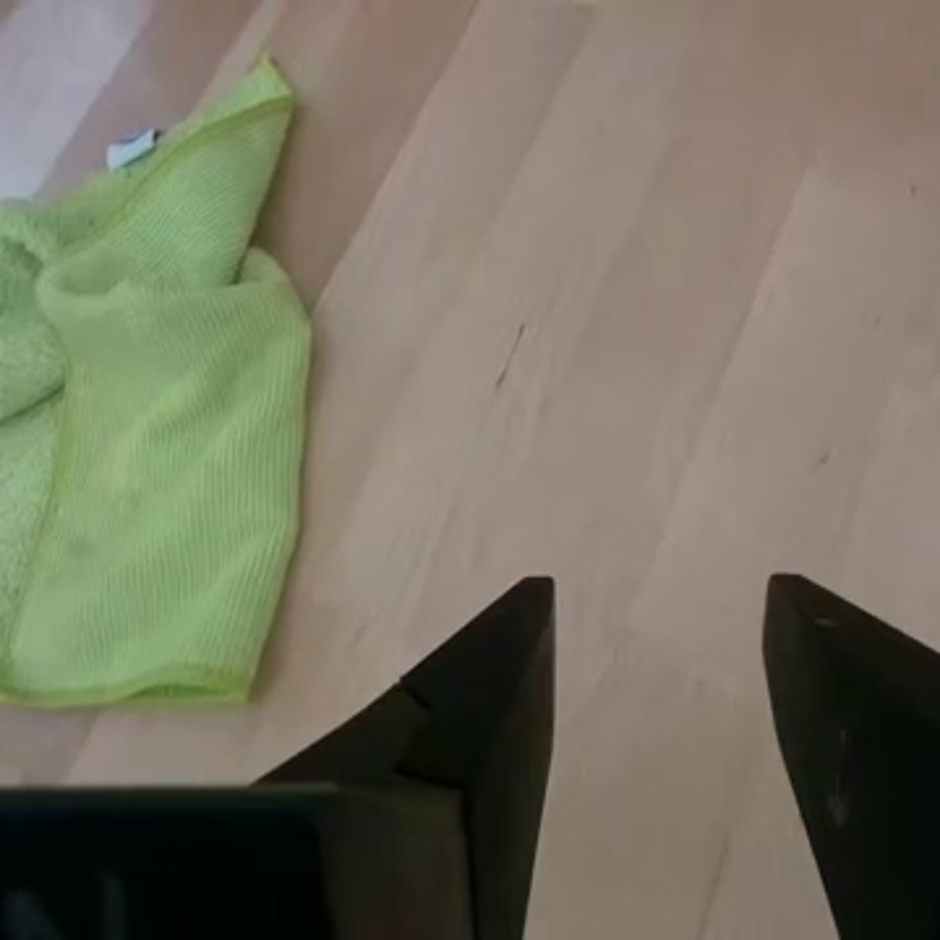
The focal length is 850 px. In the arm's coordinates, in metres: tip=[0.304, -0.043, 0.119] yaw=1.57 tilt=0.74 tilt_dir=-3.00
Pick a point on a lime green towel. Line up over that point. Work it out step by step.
Lime green towel: pixel (14, 505)
Going straight down, the gripper lands at: (678, 725)
Gap right in the image ≈ -0.220 m
Gap up in the image ≈ 0.075 m
Image right, in the arm's axes = (cos(yaw), sin(yaw)) = (cos(1.57), sin(1.57)) = (0.001, 1.000)
Image up, in the arm's axes = (-sin(yaw), cos(yaw)) = (-1.000, 0.001)
Move = gap right * image right + gap up * image up = -0.220 * (0.001, 1.000) + 0.075 * (-1.000, 0.001) = (-0.075, -0.220) m
New position = tip + move = (0.304, -0.043) + (-0.075, -0.220) = (0.229, -0.263) m
Length of the move = sqrt((-0.075)^2 + (-0.220)^2) = 0.232 m
Lined up before moving (within 0.02 m)? 0.232 >= 0.02, so no
